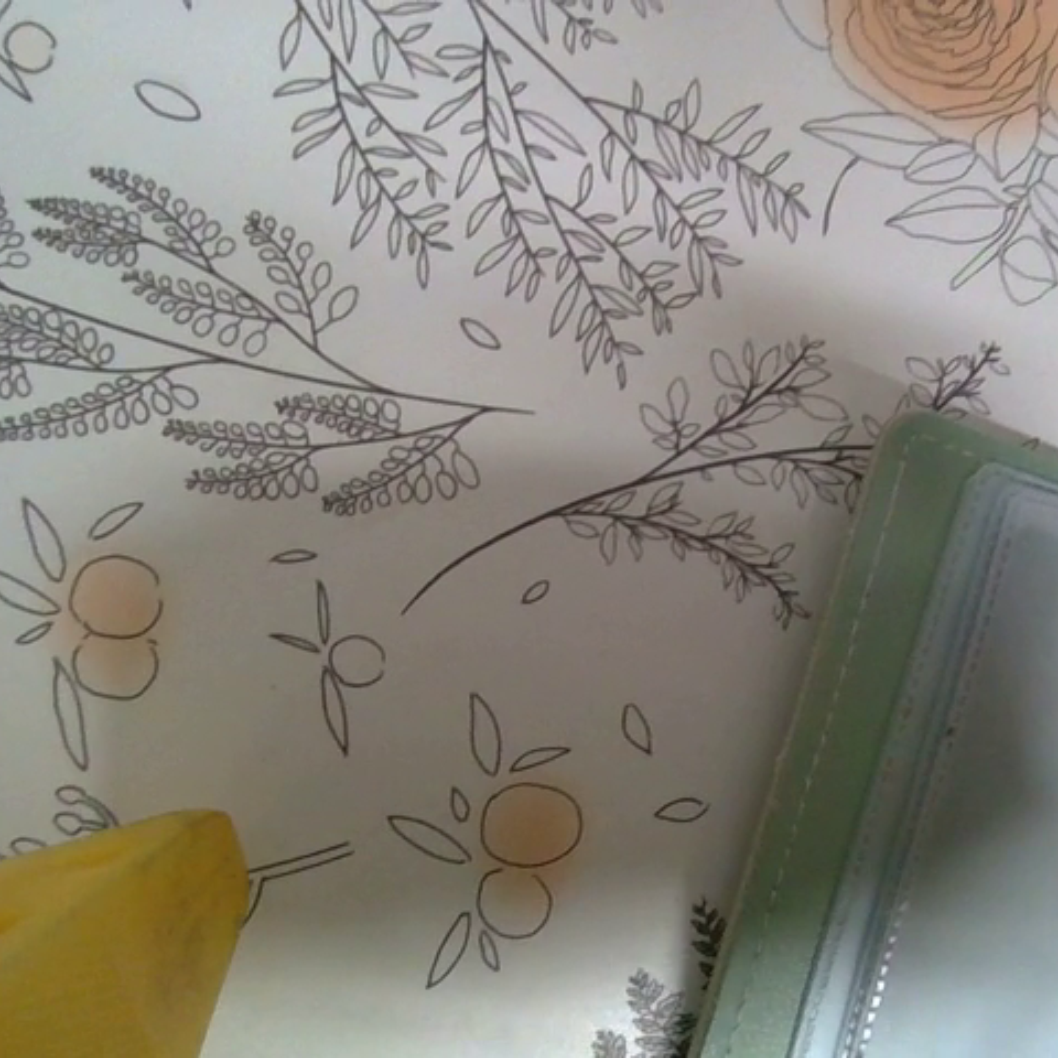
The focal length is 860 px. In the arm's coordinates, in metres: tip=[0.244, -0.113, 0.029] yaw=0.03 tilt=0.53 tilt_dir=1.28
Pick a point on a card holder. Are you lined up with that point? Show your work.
Card holder: pixel (1050, 640)
Going straight down, the gripper lands at: (635, 801)
Error right in the picture ~ 0.049 m
Error up in the picture ~ 0.021 m
Picture right, in the arm's axes = (cos(yaw), sin(yaw)) = (cos(0.03), sin(0.03)) = (1.000, 0.030)
Picture up, in the arm's axes = (-sin(yaw), cos(yaw)) = (-0.030, 1.000)
Move = error right * picture right + error up * picture up = 0.049 * (1.000, 0.030) + 0.021 * (-0.030, 1.000) = (0.048, 0.022) m
New position = tip + move = (0.244, -0.113) + (0.048, 0.022) = (0.292, -0.091) m
Length of the move = sqrt(0.048**2 + 0.022**2) = 0.053 m
Lined up (within 0.02 m)? 0.053 >= 0.02, so no
